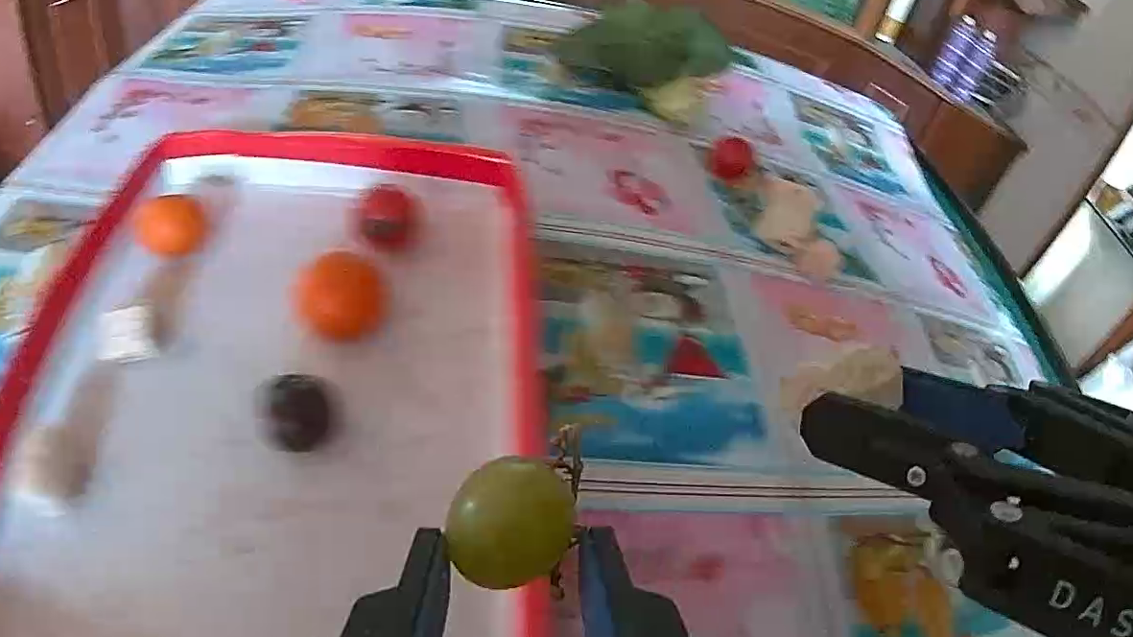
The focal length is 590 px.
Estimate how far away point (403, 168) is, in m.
0.285
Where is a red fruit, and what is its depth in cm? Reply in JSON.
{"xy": [388, 215], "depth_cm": 24.5}
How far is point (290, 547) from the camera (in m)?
0.178
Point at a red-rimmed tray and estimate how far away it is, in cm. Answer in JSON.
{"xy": [39, 347], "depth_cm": 18.3}
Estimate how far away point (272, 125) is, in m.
0.324
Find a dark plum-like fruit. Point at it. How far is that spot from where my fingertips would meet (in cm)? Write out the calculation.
Where the fingertips would meet: pixel (510, 545), depth ≈ 13.1 cm
Dark plum-like fruit: pixel (296, 412), depth ≈ 18.6 cm
Ahead = object depth - fingertip depth = 18.6 - 13.1 = 5.5 cm
Right of the fingertips ≈ -7.1 cm
Down from the fingertips ≈ -2.8 cm
Distance = √(ahead² + right² + down²) = √(5.5² + (-7.1)² + (-2.8)²) = 9.4 cm
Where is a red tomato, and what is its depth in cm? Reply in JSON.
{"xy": [731, 157], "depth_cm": 36.3}
